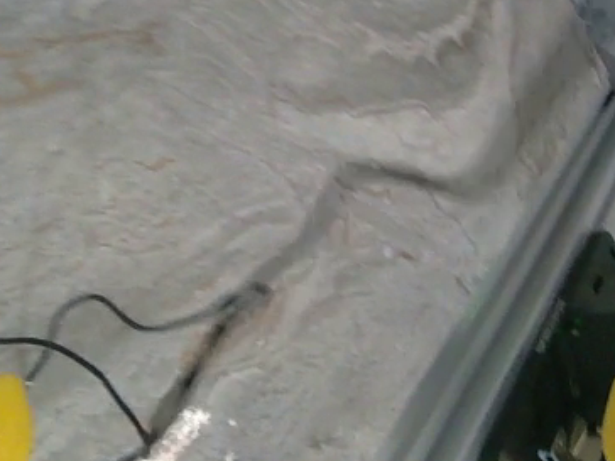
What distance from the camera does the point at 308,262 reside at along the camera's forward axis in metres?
0.277

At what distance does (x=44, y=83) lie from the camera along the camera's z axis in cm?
21.7

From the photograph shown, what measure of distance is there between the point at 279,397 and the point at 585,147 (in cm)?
31.8

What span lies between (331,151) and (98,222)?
0.381 ft

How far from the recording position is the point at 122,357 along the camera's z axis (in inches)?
8.63

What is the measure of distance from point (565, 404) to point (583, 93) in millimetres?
235

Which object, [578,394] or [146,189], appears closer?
[146,189]

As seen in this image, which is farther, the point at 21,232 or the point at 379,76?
the point at 379,76

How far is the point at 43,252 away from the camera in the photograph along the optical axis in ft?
0.682

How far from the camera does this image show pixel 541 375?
35.9 centimetres

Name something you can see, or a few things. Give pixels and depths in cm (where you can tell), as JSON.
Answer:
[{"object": "marbled table", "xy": [266, 12], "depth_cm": 28.7}, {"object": "thin black cable", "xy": [146, 325]}]

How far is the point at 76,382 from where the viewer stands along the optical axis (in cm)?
20.9

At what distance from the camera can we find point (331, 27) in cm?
31.4

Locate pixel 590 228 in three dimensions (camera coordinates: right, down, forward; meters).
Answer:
(0.188, -0.002, 0.441)

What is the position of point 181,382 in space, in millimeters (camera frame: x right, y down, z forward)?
(-43, 51, 231)

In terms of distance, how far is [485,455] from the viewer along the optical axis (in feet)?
1.070

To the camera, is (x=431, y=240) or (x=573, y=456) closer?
(x=431, y=240)

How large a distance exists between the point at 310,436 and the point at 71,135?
14.2cm
